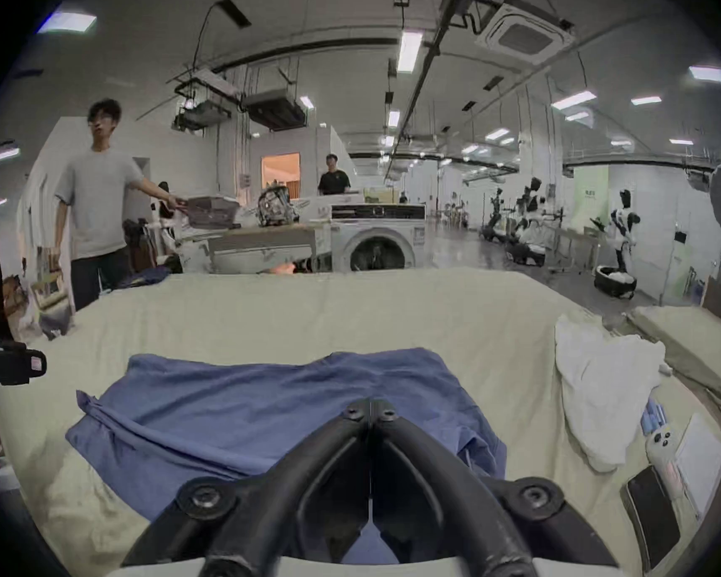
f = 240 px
Tell me how far into the scene pixel (572, 276) sits, measured from the camera.
=> 2950 mm
When you look at this picture and think about how far things are from the camera, which would you say is nearer, pixel (332, 202) or pixel (183, 404)?
=> pixel (183, 404)
How far back from the lens is pixel (505, 278)?
=> 832 mm
Tell me which of pixel (247, 248) and pixel (516, 456) is more distant from the lens.
=> pixel (247, 248)
What's the distance to pixel (274, 364) from the camera position?
=> 384 mm
Report the point-to-point distance between pixel (247, 248) and pixel (274, 364).
=> 1306 mm
What is the true 3D distance from pixel (332, 202) to pixel (572, 276)?
=> 3987 mm
Let me check the distance from pixel (516, 456) to pixel (183, 404).
=> 479 mm
